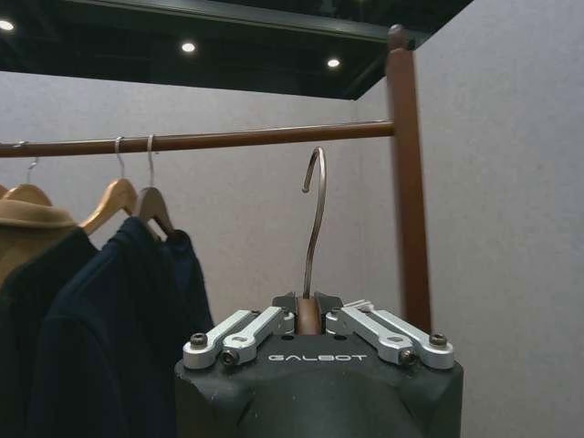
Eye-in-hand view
How far is the spot at pixel [234, 36] beyond the spot at pixel [151, 213] as seen from the camera in feet?
Around 9.1 ft.

camera to the crossbar at [229, 140] distance pls
In feet, please.
Around 1.6 ft.

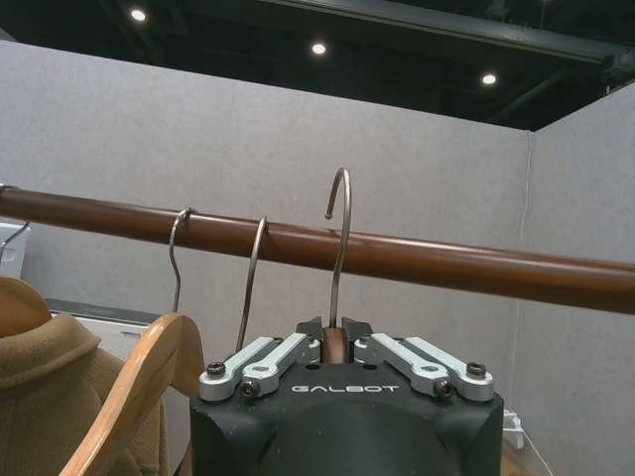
camera to the spot at pixel [233, 188] distance pls
In feet, please.
Around 3.8 ft.

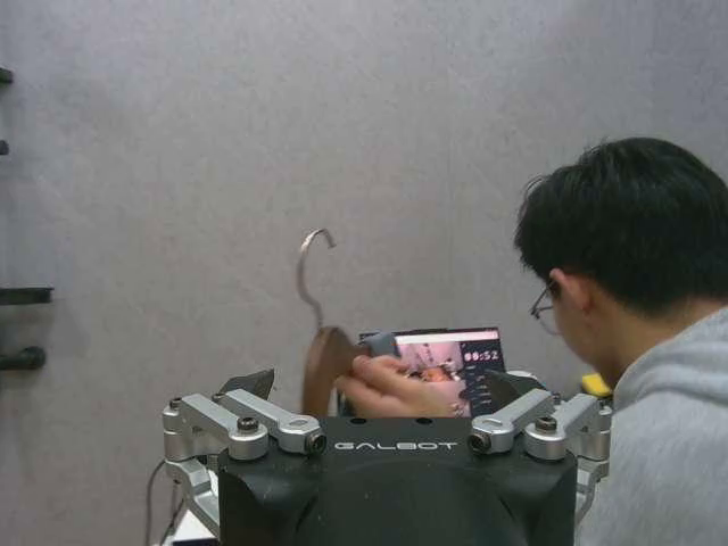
camera to the spot at pixel [87, 305] distance pls
In feet, please.
Around 3.1 ft.

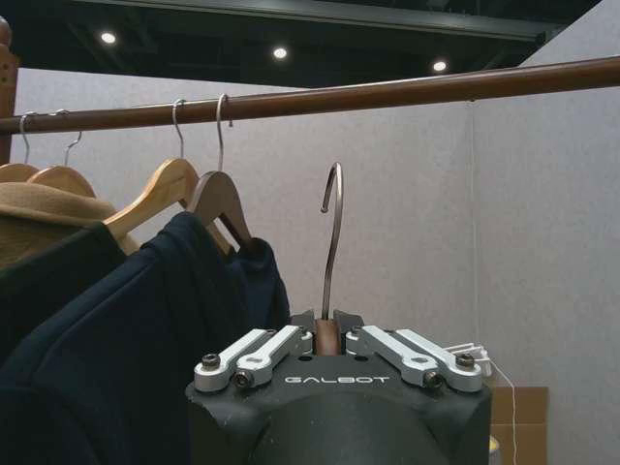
camera to the crossbar at [407, 93] distance pls
In feet, please.
Around 1.0 ft.

